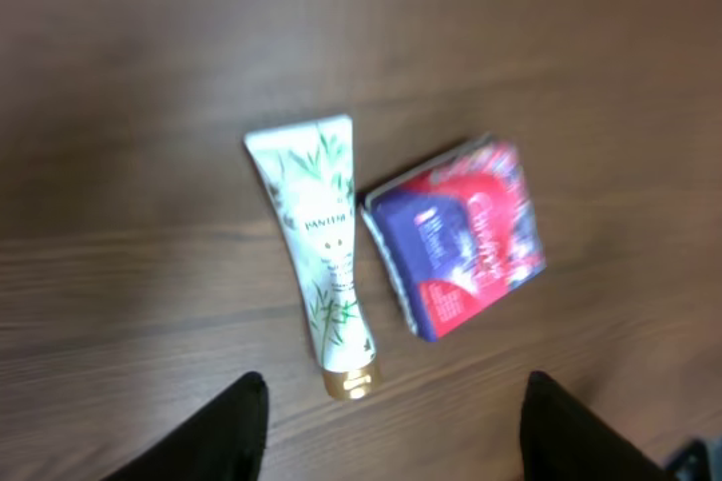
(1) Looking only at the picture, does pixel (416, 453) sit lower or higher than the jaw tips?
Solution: In the picture, pixel (416, 453) appears lower than the jaw tips.
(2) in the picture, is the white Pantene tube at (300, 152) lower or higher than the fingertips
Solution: The white Pantene tube at (300, 152) is higher in the picture.
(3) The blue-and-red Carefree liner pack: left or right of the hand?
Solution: Pretty sure it's right.
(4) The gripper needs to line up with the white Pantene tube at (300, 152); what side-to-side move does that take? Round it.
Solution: For the white Pantene tube: 0.06 metres to the left.
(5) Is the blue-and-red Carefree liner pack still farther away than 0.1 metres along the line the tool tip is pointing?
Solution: Yes.
